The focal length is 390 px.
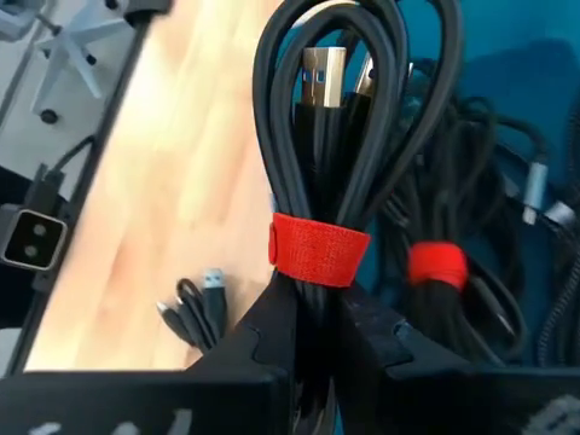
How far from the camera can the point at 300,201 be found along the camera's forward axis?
97mm

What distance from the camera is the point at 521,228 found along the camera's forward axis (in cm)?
21.2

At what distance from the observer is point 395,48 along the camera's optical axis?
98 millimetres

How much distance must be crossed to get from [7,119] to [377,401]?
2.293m

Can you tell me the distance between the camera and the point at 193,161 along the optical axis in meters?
0.314

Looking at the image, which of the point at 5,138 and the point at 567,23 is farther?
the point at 5,138

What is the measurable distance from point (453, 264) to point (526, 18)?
17.5cm

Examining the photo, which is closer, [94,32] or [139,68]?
[139,68]

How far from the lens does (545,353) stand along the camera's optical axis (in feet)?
0.599

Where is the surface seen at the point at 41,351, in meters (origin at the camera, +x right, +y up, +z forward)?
(-0.204, -0.110, 0.310)

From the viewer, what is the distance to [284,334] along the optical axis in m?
0.069

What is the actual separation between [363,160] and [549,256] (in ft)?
0.536

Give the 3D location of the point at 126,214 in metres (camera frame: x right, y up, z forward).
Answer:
(-0.138, 0.003, 0.323)

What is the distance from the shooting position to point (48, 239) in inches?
12.44

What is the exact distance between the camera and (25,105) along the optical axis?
1.807m

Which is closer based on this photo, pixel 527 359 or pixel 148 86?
pixel 527 359

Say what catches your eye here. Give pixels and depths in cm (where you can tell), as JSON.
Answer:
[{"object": "tray", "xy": [568, 301], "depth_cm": 17.9}, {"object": "red tie", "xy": [319, 249]}]

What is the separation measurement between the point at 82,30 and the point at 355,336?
6.464 ft
